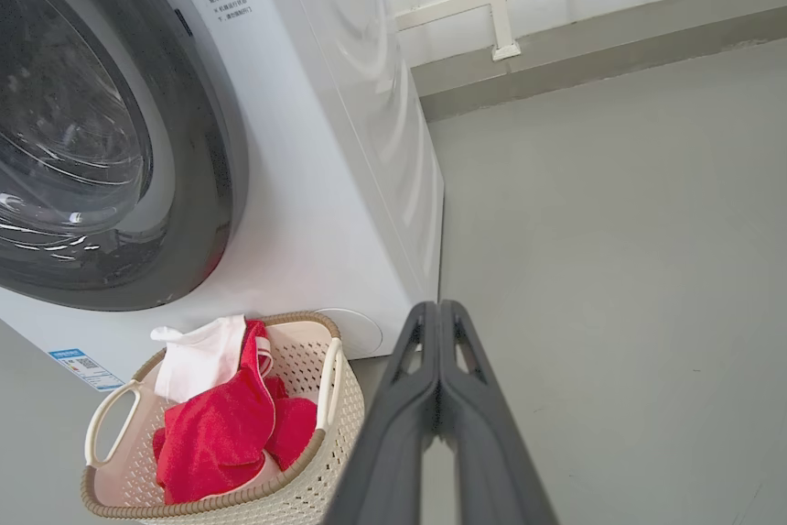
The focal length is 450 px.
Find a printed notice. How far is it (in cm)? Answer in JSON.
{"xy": [80, 364], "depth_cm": 70.9}
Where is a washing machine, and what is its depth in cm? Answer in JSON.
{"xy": [88, 215], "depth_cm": 52.6}
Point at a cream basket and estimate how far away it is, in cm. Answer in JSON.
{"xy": [279, 506], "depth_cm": 42.6}
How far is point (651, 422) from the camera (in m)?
0.471
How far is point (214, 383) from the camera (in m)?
0.560
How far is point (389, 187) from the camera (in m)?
0.554
